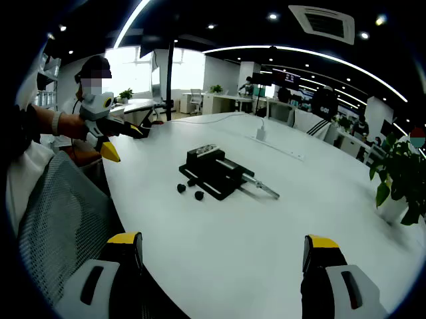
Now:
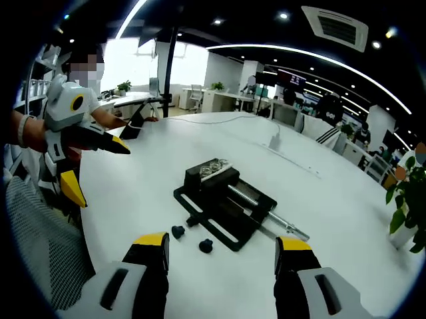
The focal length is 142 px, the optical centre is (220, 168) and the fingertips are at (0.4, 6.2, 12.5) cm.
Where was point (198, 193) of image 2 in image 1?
[195, 166]
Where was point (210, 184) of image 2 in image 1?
[203, 158]
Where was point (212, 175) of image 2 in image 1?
[204, 153]
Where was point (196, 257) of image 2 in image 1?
[192, 203]
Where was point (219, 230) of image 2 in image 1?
[209, 187]
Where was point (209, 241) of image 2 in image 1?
[201, 192]
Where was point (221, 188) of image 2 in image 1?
[211, 161]
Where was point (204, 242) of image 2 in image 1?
[197, 192]
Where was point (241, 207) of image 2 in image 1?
[224, 173]
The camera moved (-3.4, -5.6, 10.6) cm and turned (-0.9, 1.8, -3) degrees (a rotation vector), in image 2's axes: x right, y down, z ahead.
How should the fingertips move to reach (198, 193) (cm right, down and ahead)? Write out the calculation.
Match in image 1: (195, 166)
Lens distortion: small
With the camera's turn undone = (195, 166) rotated by (0.9, -1.8, 3) degrees = (191, 162)
Disparity in y = 162 - 193 = -31 px
Pixels from centre = 162 - 168 = -6 px
Depth = (focal length × move down - pixels from centre × move ahead) / disparity = (142 × (-5.6) - (-6) × 10.6) / (-31) = (-795.2 - (-63.6)) / (-31) = -731.6 / (-31) = 23.6 cm
Right of the camera ≈ -3.6 cm
Down from the camera ≈ 4.3 cm
From the fingertips = (right, down, depth) - fingertips = (-3.6, 4.3, 23.6) - (0.4, 6.2, 12.5) = (-4.0, -1.9, 11.1) cm
If I closed now, would that point be between the fingertips? no
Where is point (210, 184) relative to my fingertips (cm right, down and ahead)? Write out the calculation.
Match in image 1: (203, 158)
Lens distortion: small
With the camera's turn undone = (203, 158) rotated by (0.9, -1.8, 3) degrees = (199, 155)
Disparity in y = 155 - 184 = -29 px
Pixels from centre = 155 - 168 = -13 px
Depth = (focal length × move down - pixels from centre × move ahead) / disparity = (142 × (-5.6) - (-13) × 10.6) / (-29) = (-795.2 - (-137.8)) / (-29) = -657.4 / (-29) = 22.7 cm
Right of the camera = (x - centre x) × depth / focal length = (210 - 220) × 22.7 / 142 = -1.6 cm
Down from the camera = (y - centre y) × depth / focal length = (184 - 168) × 22.7 / 142 = 2.6 cm
From the fingertips = (right, down, depth) - fingertips = (-1.6, 2.6, 22.7) - (0.4, 6.2, 12.5) = (-2.0, -3.6, 10.2) cm
If I closed now, would that point be between the fingertips? no
